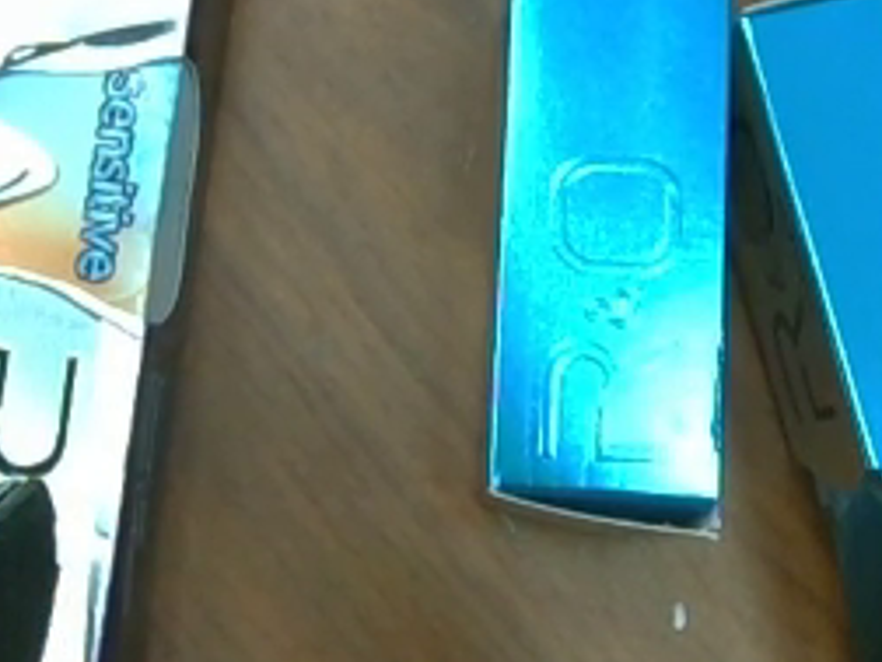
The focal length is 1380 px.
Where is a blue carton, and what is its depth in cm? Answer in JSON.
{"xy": [621, 5], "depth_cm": 24.6}
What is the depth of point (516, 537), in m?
0.28
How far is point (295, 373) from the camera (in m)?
0.28
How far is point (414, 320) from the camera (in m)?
0.29
